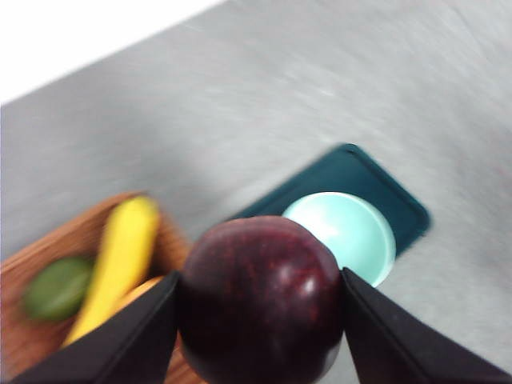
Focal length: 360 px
Input: Which item is farther from the fingertips of the robot's gripper, the glossy dark-maroon plum or the banana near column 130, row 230?
a: the banana
b: the glossy dark-maroon plum
Output: a
Input: In the image, does the gripper appear to the left of the basket near column 29, row 340?
a: No
b: Yes
Output: a
Input: For the basket near column 29, row 340 to reach the banana, which vertical direction in the image does it need to move?
a: up
b: down
Output: a
Input: Does sliding the basket near column 29, row 340 across to the glossy dark-maroon plum bring it closer to the camera or take it farther from the camera?
a: farther
b: closer
Output: b
